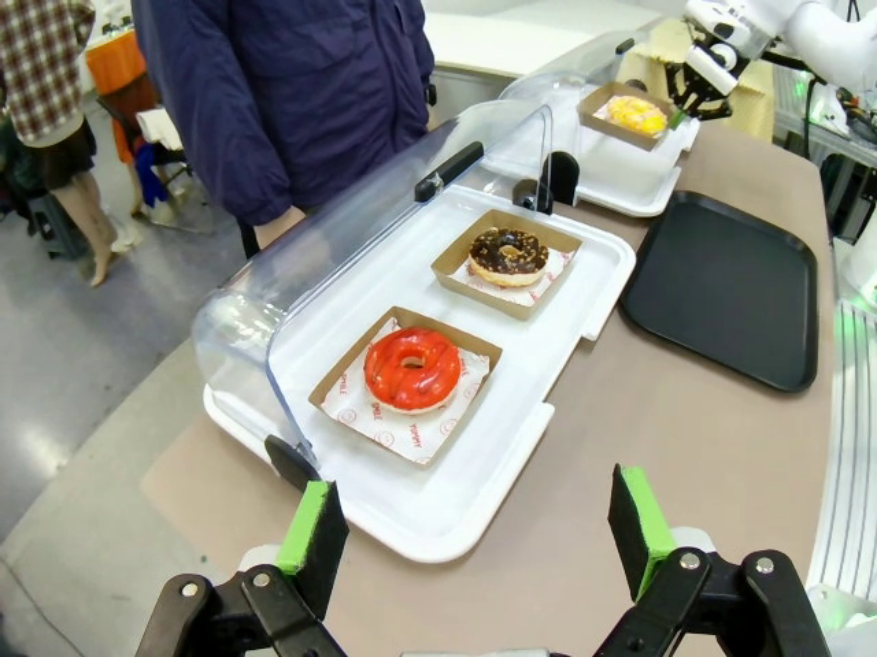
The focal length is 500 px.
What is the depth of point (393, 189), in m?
0.400
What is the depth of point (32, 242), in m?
2.393
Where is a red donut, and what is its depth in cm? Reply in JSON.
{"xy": [413, 366], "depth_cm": 46.7}
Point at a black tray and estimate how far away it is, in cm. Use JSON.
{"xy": [722, 281], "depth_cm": 58.1}
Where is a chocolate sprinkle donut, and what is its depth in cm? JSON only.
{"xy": [500, 249], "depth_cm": 57.8}
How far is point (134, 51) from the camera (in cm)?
189.7
